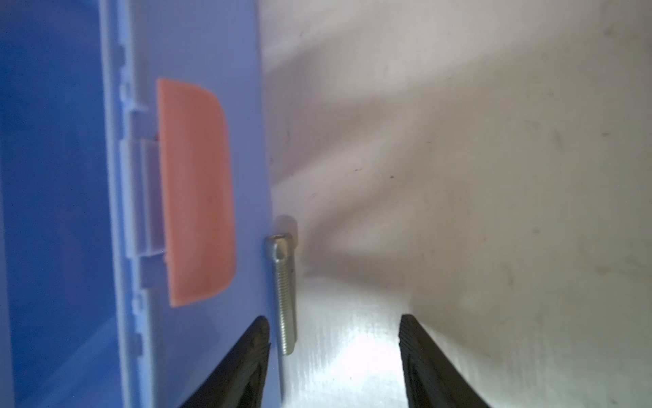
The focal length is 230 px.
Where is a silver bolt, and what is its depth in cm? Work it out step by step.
Position in the image: (279, 244)
Edge pixels: (278, 234), (292, 350)
Apparent span = sqrt((292 - 278)^2 + (350 - 234)^2) = 117 px
Physical span ≈ 6.3 cm
Depth = focal length * physical span / apparent span = 230 * 6.3 / 117 = 12.4 cm
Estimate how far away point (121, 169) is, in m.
0.068
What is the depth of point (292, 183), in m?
0.127
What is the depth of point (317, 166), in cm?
12.0
